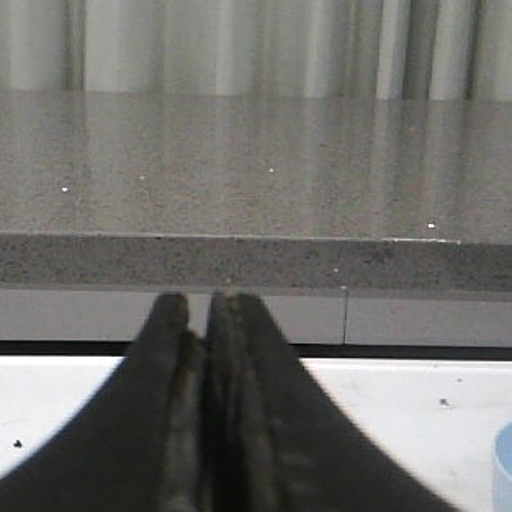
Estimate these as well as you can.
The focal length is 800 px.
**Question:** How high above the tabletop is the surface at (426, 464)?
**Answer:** ~0.0 inches

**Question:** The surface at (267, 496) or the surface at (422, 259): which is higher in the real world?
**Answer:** the surface at (267, 496)

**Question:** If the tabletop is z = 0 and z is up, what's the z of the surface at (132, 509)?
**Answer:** ~9.7 inches

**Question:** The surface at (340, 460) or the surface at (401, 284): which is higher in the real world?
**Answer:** the surface at (340, 460)

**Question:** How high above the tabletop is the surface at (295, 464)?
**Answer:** ~9.6 inches

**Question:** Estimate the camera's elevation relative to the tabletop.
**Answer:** ~11.3 inches

